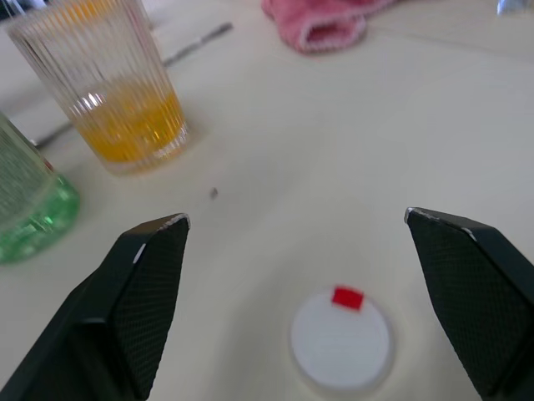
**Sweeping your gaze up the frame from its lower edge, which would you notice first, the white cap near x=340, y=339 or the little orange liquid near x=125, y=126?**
the white cap

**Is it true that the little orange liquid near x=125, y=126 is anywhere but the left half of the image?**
no

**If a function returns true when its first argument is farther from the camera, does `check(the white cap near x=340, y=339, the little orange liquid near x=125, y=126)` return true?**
no

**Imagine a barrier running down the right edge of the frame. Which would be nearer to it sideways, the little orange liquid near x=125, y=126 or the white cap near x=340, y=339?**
the white cap

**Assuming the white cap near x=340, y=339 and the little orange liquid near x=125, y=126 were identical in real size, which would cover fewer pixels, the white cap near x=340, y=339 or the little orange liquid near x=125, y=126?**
the little orange liquid

